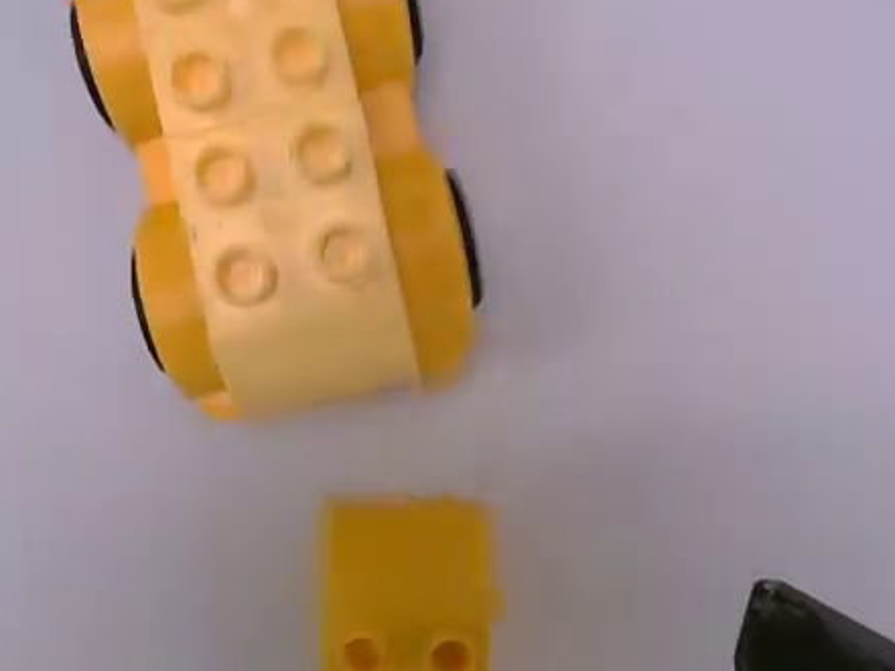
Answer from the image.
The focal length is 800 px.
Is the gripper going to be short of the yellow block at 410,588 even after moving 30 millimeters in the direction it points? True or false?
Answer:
true
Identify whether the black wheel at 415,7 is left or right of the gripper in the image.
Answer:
Should be right.
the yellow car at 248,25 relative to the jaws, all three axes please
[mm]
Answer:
17 millimeters left, 63 millimeters up and 64 millimeters forward to get there.
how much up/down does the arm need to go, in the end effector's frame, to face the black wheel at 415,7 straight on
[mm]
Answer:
You need 64 millimeters up.
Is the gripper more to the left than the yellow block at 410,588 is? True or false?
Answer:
true
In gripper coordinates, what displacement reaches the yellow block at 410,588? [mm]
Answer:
The fingertips will meet the yellow block at 410,588 after a gripper-frame move of 11 millimeters right, 32 millimeters down and 41 millimeters forward.
